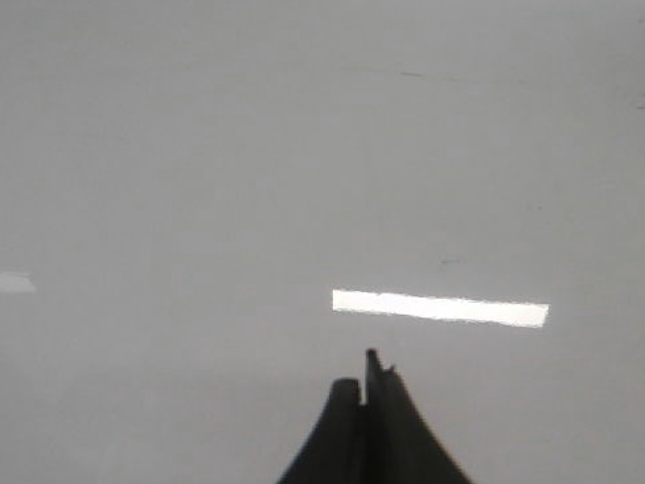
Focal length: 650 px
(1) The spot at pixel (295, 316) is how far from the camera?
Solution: around 326 mm
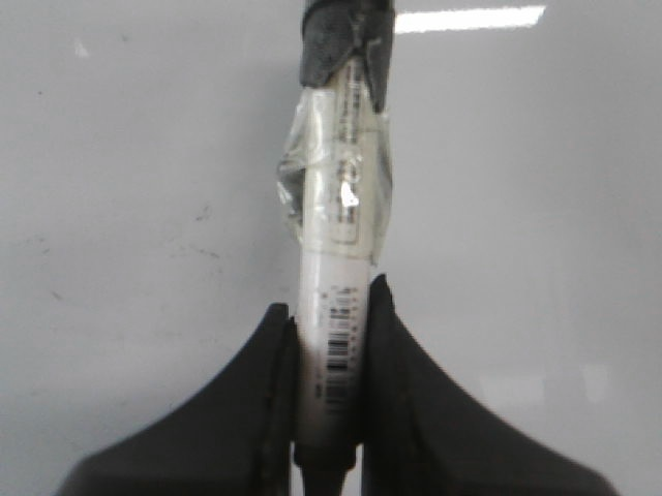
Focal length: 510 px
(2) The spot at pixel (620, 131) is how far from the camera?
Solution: around 172 mm
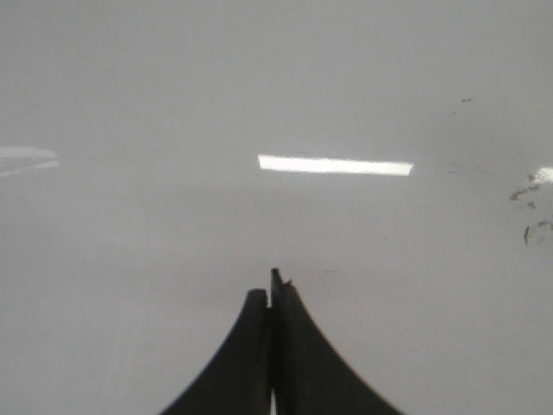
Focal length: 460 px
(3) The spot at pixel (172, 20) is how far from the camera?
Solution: around 373 mm
